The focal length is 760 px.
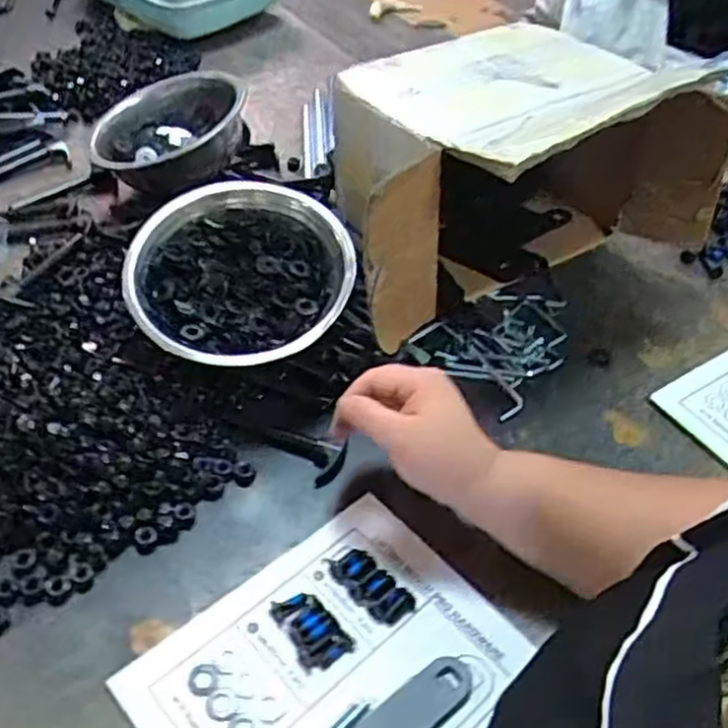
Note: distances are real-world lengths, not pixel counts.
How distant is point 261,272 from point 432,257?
152mm

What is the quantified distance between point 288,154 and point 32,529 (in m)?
0.562

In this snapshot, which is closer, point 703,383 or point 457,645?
point 457,645

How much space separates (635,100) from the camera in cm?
59.6

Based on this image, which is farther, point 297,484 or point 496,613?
point 297,484

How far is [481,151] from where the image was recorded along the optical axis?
0.576m

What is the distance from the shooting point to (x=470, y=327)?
713 mm

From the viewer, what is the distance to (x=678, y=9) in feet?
3.328

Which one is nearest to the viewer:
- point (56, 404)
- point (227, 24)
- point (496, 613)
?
point (496, 613)

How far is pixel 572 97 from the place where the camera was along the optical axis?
2.111 feet

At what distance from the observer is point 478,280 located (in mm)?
753

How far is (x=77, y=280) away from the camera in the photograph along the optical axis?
2.416 ft

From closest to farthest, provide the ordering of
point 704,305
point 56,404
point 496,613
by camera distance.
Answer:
point 496,613 < point 56,404 < point 704,305

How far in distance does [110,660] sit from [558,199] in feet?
2.041

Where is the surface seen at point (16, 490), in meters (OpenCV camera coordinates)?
(-0.253, 0.092, 0.551)

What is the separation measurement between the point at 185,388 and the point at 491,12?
3.108ft

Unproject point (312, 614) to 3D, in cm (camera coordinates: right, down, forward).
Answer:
(-3.5, 16.9, 51.4)

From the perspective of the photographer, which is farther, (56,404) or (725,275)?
(725,275)

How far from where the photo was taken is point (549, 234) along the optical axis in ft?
2.594

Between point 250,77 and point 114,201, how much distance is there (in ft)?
1.018

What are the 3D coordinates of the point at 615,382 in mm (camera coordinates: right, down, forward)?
(225, 17, 688)

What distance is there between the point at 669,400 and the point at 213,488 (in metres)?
0.400

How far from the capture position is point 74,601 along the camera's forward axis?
0.520 metres
